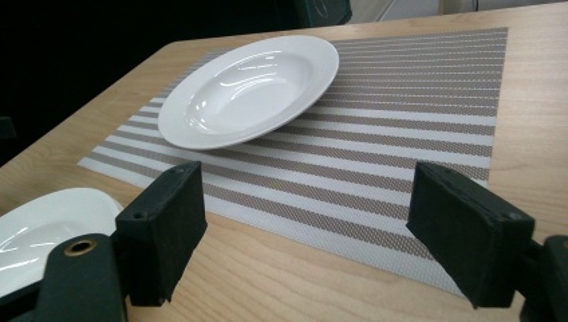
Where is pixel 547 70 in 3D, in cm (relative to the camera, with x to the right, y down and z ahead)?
(22.2, -7.6, 24.4)

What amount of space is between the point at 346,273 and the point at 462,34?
29.9 cm

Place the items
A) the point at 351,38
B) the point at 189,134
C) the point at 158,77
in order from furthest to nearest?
the point at 158,77, the point at 351,38, the point at 189,134

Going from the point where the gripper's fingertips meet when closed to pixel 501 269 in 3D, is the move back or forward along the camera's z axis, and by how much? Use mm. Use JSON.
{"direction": "back", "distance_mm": 49}

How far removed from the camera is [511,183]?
187mm

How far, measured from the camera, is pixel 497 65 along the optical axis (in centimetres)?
26.9

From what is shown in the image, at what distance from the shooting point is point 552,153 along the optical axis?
0.628 ft

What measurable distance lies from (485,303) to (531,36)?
12.95 inches

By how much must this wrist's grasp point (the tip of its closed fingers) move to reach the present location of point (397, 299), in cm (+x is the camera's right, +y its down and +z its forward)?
(5.5, 7.1, 5.0)

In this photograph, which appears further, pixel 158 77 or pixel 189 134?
pixel 158 77

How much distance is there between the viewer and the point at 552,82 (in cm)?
23.4

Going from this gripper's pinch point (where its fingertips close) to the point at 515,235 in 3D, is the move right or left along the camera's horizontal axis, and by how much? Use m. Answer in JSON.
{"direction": "right", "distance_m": 0.040}

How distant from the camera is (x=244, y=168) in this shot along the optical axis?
280mm

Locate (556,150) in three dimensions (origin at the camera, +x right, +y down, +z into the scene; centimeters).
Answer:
(18.1, -0.6, 19.2)

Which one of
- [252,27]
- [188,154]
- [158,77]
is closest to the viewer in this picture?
[188,154]

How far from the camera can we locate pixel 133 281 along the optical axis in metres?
0.067

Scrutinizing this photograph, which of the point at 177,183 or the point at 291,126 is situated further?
the point at 291,126

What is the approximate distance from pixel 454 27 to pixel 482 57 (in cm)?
7.7

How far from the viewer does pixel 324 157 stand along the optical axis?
0.255 meters

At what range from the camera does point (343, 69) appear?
0.349 m

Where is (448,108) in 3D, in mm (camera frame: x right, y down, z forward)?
(142, -45, 250)

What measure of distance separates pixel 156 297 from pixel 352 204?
166 mm

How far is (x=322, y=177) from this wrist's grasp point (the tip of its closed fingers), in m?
0.131

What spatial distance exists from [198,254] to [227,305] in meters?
0.051

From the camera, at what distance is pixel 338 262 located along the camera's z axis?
0.616 feet

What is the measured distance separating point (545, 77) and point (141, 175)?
395mm

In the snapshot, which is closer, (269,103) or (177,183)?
(177,183)
